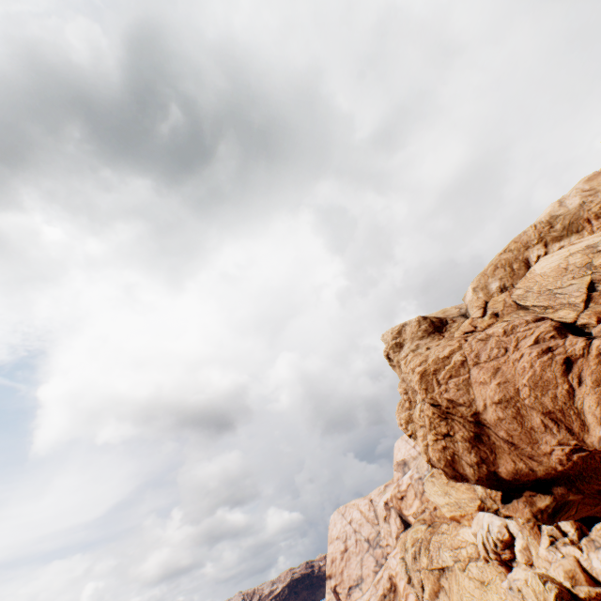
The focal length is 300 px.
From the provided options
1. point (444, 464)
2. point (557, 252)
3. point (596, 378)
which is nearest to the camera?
point (596, 378)

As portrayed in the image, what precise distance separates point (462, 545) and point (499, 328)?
68.7 meters

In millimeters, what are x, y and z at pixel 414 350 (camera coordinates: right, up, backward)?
(15176, -6682, -39969)

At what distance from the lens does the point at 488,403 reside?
2456 cm

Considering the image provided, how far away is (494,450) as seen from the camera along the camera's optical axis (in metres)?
25.2

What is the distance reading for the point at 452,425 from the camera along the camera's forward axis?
27609 millimetres

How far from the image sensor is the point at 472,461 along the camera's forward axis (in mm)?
26234

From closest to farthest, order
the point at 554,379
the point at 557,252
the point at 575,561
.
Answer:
the point at 554,379 < the point at 557,252 < the point at 575,561

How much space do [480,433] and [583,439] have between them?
7072 mm

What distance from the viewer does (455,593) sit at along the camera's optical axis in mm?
61125

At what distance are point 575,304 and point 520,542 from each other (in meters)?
50.3

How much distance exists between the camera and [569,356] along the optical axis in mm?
21016

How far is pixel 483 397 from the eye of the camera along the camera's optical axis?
2505 centimetres

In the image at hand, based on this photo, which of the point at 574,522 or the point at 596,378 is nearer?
the point at 596,378

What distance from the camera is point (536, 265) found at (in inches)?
1210

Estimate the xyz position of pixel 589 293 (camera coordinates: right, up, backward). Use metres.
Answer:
(23.33, 0.57, -24.28)

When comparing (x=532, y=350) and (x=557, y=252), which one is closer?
(x=532, y=350)

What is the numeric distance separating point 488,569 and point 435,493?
1730 centimetres

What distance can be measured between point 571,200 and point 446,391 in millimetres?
25463

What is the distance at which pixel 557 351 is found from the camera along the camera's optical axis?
853 inches

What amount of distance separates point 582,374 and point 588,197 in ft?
73.5

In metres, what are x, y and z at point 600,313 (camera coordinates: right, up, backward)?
(22.26, -0.94, -22.30)

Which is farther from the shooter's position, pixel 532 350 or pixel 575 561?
pixel 575 561
